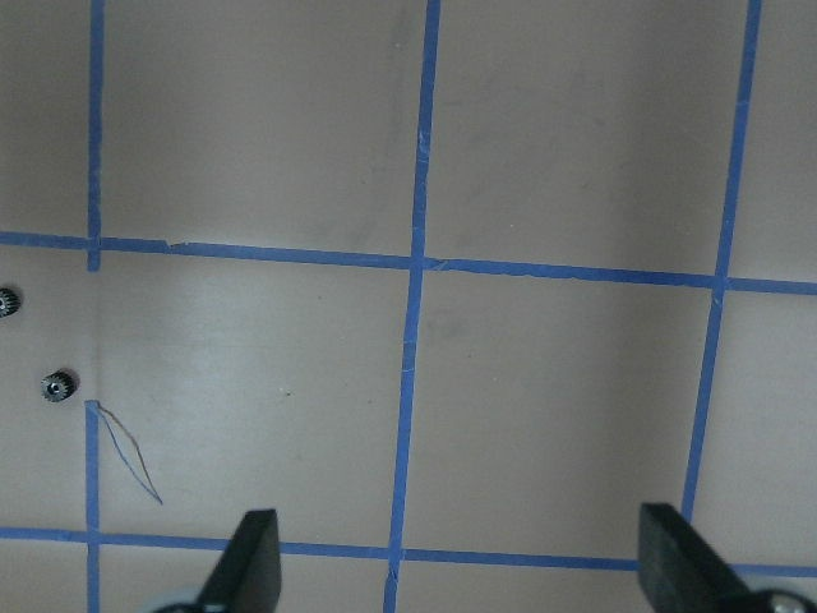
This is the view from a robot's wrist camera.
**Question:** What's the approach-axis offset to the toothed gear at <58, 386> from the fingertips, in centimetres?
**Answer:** about 29.7 centimetres

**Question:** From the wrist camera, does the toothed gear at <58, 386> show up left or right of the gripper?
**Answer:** left

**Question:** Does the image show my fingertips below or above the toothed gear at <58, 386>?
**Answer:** below

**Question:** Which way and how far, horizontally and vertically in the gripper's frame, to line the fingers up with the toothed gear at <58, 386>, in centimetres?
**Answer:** left by 28.7 centimetres and down by 3.7 centimetres

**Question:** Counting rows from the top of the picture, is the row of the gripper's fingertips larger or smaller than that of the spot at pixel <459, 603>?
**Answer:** smaller

